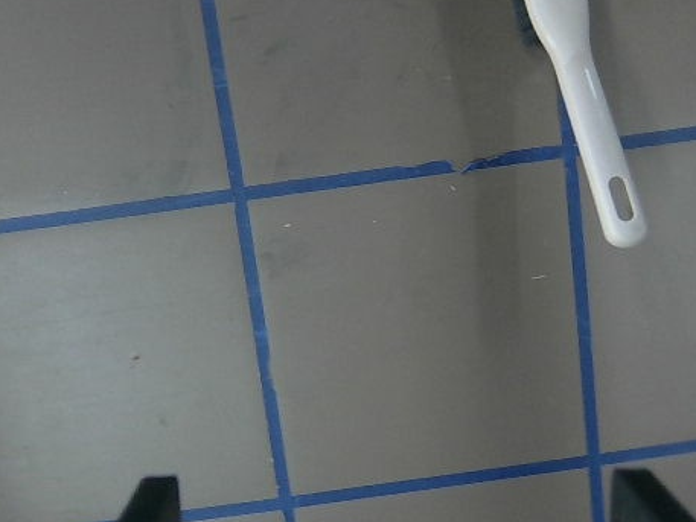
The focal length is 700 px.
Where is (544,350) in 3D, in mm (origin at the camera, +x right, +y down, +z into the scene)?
(148, 67, 534)

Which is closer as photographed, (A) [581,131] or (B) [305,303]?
(A) [581,131]

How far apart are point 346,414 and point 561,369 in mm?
166

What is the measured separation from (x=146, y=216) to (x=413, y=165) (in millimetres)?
195

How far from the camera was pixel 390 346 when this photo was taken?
529mm

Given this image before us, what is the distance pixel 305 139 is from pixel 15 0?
0.715 feet

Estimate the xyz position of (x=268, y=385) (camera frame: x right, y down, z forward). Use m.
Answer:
(-0.059, 0.093, 0.533)

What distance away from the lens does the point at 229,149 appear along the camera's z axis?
49.7 centimetres

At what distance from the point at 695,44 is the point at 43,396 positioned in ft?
1.76

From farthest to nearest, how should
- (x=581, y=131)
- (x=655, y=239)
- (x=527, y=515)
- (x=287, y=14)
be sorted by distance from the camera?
1. (x=527, y=515)
2. (x=655, y=239)
3. (x=287, y=14)
4. (x=581, y=131)

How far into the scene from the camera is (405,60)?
48.8 centimetres

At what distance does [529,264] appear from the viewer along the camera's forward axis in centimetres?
52.0

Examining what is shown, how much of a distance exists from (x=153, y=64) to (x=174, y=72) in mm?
15

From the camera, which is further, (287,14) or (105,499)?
(105,499)

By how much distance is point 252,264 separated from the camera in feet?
1.69

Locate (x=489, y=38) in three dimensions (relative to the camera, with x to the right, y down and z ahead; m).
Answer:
(0.099, -0.156, 0.486)

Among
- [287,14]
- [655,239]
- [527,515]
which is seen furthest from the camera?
[527,515]

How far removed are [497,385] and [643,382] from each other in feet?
0.37

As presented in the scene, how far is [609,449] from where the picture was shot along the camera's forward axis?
0.55 m

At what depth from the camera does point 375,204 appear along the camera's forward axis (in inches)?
19.99

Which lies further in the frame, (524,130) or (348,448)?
(348,448)

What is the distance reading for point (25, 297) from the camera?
1.685ft

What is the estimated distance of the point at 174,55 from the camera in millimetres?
482
